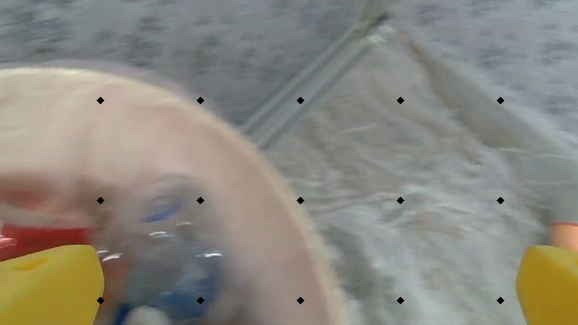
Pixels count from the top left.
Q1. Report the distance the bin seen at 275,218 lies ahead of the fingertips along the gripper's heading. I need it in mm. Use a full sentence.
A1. In the pointing direction, the distance still to close between the jaws and the bin seen at 275,218 is 92 mm.

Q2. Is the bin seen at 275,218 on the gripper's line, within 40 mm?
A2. No

